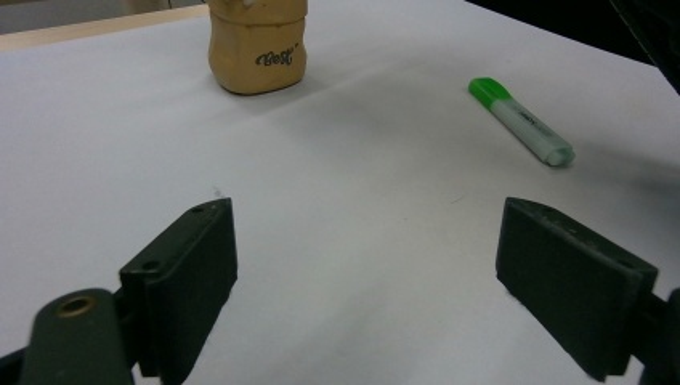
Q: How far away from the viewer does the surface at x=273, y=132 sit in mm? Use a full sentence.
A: Along the camera's viewing axis, the surface at x=273, y=132 is 267 mm out.
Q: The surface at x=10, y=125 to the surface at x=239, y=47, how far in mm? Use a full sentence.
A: Between the surface at x=10, y=125 and the surface at x=239, y=47, the distance is 168 mm.
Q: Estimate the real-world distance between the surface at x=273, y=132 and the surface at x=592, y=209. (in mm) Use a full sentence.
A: Measured point to point, the surface at x=273, y=132 and the surface at x=592, y=209 are 237 mm apart.
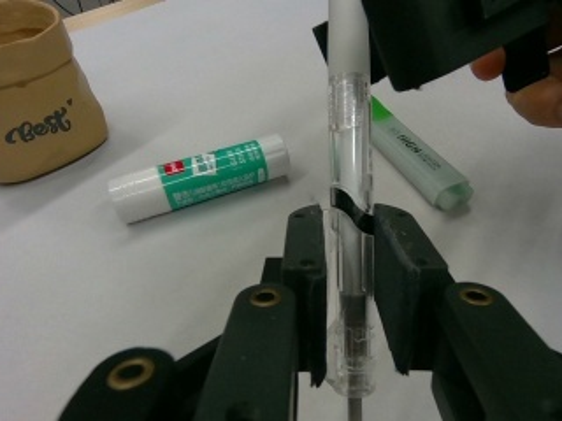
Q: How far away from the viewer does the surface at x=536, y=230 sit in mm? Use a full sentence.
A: Along the camera's viewing axis, the surface at x=536, y=230 is 200 mm out.
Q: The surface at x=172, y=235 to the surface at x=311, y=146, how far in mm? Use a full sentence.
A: Between the surface at x=172, y=235 and the surface at x=311, y=146, the distance is 108 mm.
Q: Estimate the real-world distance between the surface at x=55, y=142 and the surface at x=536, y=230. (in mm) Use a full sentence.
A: Measured point to point, the surface at x=55, y=142 and the surface at x=536, y=230 are 282 mm apart.
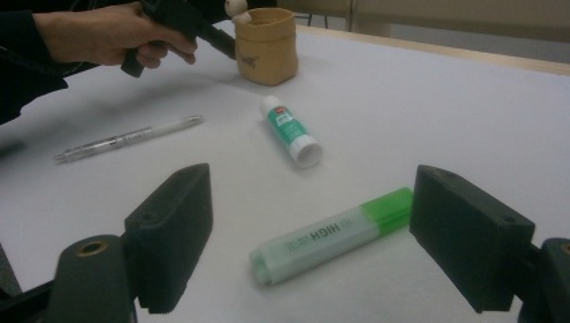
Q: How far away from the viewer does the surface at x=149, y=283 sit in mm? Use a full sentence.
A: Along the camera's viewing axis, the surface at x=149, y=283 is 65 mm out.
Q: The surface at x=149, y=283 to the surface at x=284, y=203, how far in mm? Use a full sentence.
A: Between the surface at x=149, y=283 and the surface at x=284, y=203, the distance is 163 mm.
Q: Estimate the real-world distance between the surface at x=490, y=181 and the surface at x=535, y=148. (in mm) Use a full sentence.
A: Measured point to point, the surface at x=490, y=181 and the surface at x=535, y=148 are 67 mm apart.
